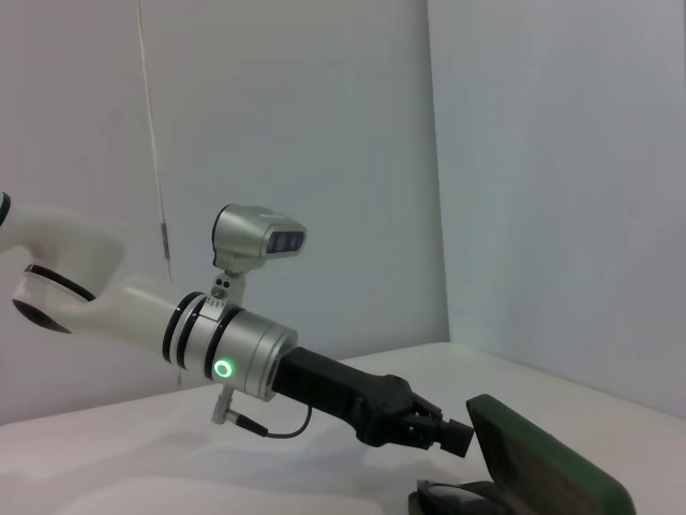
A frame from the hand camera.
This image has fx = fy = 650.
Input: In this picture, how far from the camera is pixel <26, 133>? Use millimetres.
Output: About 708 mm
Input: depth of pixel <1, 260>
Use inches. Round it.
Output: About 29 in
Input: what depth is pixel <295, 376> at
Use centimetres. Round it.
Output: About 45 cm
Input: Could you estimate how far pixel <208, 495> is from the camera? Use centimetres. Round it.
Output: About 52 cm
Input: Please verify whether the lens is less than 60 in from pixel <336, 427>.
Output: Yes
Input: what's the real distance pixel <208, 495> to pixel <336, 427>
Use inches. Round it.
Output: About 6 in
